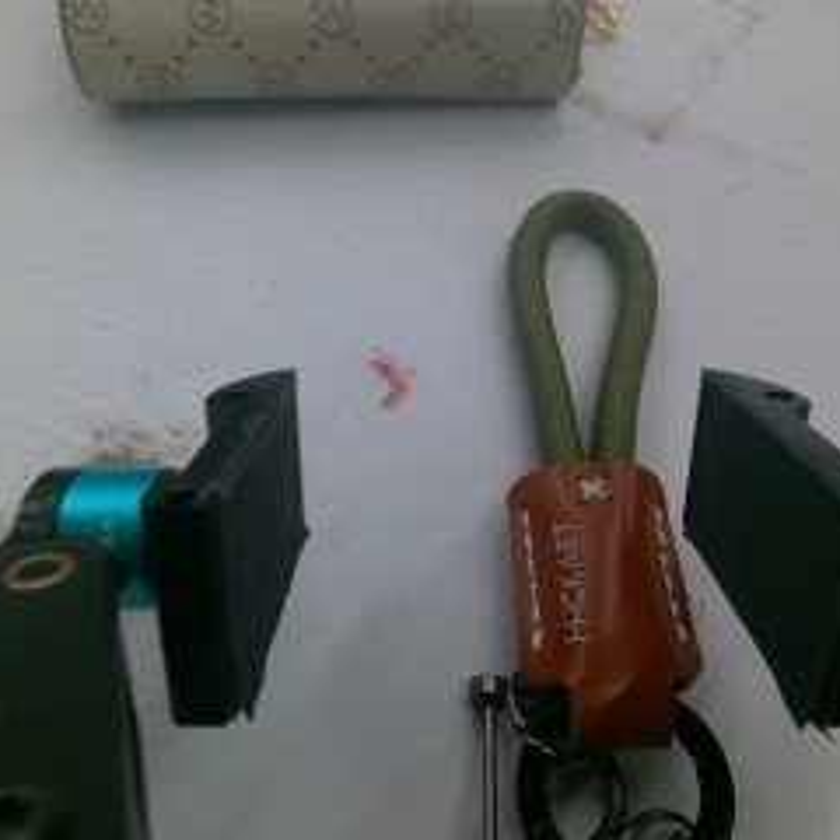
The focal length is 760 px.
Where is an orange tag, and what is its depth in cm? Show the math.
Pixel: (607, 638)
Edge pixels: (587, 463), (622, 748)
Apparent span = sqrt((622 - 587)^2 + (748 - 463)^2) = 287 px
True span ≈ 4.0 cm
Depth = focal length * true span / apparent span = 760 * 4.0 / 287 = 10.6 cm
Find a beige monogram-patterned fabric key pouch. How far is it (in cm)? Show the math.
Pixel: (155, 47)
Edge pixels: (68, 50), (579, 50)
Apparent span = 579 - 68 = 511 px
True span ≈ 10.7 cm
Depth = focal length * true span / apparent span = 760 * 10.7 / 511 = 15.9 cm
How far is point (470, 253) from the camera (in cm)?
15.6
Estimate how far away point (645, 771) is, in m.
0.107
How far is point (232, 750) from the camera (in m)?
0.106
